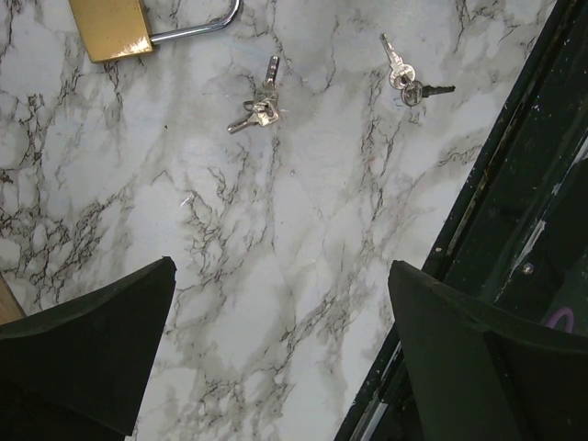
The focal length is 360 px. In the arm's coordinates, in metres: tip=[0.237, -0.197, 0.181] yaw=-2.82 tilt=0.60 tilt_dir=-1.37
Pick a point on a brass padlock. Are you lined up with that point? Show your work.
Brass padlock: pixel (113, 27)
Going straight down, the gripper lands at: (273, 192)
Error right in the picture ≈ -0.108 m
Error up in the picture ≈ 0.123 m
Picture right, in the arm's axes = (cos(yaw), sin(yaw)) = (cos(-2.82), sin(-2.82)) = (-0.949, -0.316)
Picture up, in the arm's axes = (-sin(yaw), cos(yaw)) = (0.316, -0.949)
Move = error right × picture right + error up × picture up = -0.108 × (-0.949, -0.316) + 0.123 × (0.316, -0.949) = (0.141, -0.083) m
Target = tip + move = (0.237, -0.197) + (0.141, -0.083) = (0.378, -0.280) m
Distance to move = √(0.141² + (-0.083)²) = 0.164 m
Lined up (within 0.02 m)? 0.164 ≥ 0.02, so no
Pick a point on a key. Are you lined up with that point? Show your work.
Key: pixel (402, 73)
Going straight down, the gripper lands at: (273, 192)
Error right in the picture ≈ 0.106 m
Error up in the picture ≈ 0.096 m
Picture right, in the arm's axes = (cos(yaw), sin(yaw)) = (cos(-2.82), sin(-2.82)) = (-0.949, -0.316)
Picture up, in the arm's axes = (-sin(yaw), cos(yaw)) = (0.316, -0.949)
Move = error right × picture right + error up × picture up = 0.106 × (-0.949, -0.316) + 0.096 × (0.316, -0.949) = (-0.070, -0.125) m
Target = tip + move = (0.237, -0.197) + (-0.070, -0.125) = (0.167, -0.322) m
Distance to move = √((-0.070)² + (-0.125)²) = 0.143 m
Lined up (within 0.02 m)? 0.143 ≥ 0.02, so no
